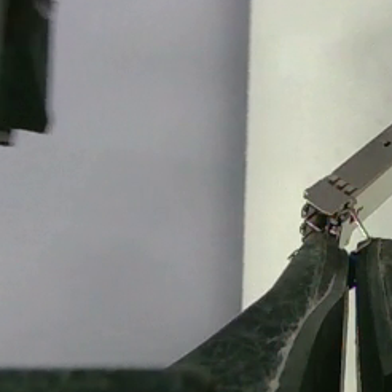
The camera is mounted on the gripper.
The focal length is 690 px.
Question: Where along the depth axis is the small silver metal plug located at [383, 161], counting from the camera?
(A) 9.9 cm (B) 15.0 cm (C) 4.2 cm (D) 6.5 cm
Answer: B

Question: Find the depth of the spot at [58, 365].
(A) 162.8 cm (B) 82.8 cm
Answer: B

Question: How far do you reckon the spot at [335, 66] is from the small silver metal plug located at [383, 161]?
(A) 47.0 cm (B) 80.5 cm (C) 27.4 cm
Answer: A

